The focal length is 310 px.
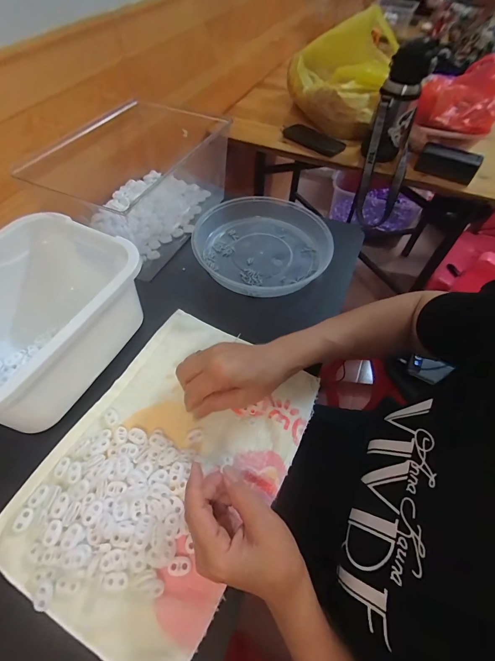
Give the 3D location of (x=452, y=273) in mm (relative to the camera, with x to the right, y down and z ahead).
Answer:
(767, -213, 1158)

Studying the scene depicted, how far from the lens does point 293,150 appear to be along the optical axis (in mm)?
832

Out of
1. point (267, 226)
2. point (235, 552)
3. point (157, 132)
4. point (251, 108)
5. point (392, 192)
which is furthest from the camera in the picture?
point (251, 108)

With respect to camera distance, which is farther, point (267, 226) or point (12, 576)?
point (267, 226)

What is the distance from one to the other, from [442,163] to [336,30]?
0.513 m

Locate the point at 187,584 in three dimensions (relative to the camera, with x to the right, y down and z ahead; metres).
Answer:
(-0.056, 0.236, 0.289)

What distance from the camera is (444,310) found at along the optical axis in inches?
46.24

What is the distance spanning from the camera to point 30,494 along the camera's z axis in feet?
1.063

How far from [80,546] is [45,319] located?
32.0 centimetres

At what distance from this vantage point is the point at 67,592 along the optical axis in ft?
0.922

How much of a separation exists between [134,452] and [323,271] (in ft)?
1.210

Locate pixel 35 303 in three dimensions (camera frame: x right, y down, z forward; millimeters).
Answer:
(-311, -40, 455)

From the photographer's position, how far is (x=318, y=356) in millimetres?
356

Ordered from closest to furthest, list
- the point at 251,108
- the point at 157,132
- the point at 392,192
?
the point at 157,132, the point at 392,192, the point at 251,108

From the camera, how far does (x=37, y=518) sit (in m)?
0.313

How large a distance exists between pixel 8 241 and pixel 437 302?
1280 mm

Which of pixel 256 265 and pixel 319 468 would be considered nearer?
pixel 256 265

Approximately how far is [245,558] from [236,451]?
0.399 ft

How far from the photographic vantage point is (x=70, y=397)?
38.6cm

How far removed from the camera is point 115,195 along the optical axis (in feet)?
1.974

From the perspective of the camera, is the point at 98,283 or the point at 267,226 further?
the point at 267,226

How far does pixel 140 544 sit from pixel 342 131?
98.5 cm

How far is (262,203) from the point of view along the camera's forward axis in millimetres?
597
